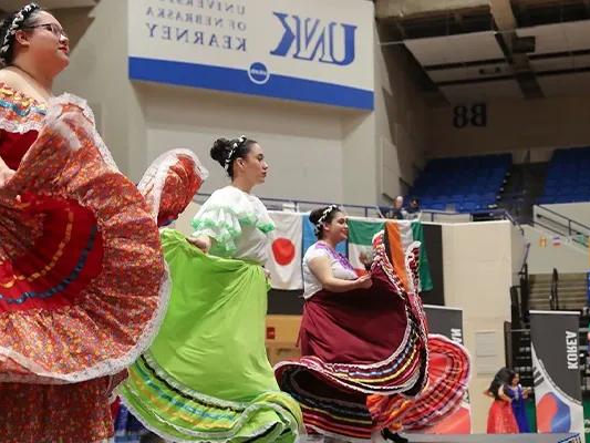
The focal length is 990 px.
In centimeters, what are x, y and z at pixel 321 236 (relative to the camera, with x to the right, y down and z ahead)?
(15, 8, 550)

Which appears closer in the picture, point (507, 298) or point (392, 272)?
point (392, 272)

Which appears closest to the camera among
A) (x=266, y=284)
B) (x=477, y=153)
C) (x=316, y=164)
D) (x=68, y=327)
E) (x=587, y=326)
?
(x=68, y=327)

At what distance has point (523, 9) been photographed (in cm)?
1674

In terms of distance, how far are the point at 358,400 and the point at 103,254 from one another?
2819 millimetres

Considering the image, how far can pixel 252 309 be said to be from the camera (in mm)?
4118

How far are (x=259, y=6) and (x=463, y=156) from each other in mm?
7294

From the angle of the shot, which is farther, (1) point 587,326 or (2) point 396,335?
(1) point 587,326

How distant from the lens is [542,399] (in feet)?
28.1

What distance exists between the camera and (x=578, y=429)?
8459 millimetres

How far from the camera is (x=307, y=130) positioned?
52.3ft

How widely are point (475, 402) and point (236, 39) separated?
255 inches

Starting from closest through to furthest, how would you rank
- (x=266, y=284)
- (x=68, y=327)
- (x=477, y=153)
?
(x=68, y=327) < (x=266, y=284) < (x=477, y=153)

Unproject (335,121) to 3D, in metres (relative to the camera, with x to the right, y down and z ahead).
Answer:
(0.68, -1.66, 16.29)

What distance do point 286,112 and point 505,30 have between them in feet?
13.9

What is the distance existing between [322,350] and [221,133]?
1047 centimetres

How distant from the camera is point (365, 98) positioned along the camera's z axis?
16136 mm

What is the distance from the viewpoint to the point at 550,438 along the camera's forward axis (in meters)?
5.68

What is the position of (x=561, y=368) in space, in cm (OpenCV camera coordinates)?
(232, 128, 853)

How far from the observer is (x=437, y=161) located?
67.7 ft

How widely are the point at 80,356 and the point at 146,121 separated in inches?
487

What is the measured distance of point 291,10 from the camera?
617 inches

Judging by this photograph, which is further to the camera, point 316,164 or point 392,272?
point 316,164
